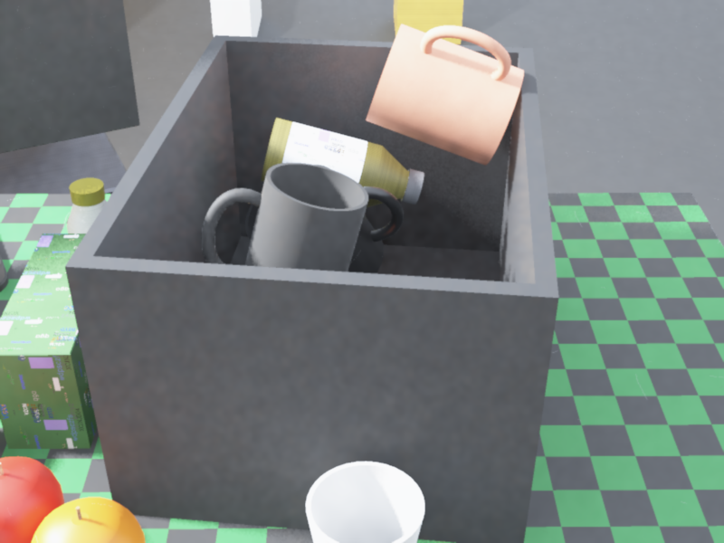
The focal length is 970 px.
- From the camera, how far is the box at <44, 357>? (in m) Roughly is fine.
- about 0.72 meters
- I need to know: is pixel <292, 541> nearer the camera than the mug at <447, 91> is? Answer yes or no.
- yes
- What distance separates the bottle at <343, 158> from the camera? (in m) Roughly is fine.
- about 0.84 meters
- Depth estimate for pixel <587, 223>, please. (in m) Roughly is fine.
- about 1.07 meters
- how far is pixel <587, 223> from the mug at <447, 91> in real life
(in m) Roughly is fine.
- about 0.33 meters
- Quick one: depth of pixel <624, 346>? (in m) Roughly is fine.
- about 0.89 meters
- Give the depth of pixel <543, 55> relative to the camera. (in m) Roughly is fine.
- about 3.90 meters
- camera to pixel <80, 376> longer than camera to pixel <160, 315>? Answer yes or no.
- yes
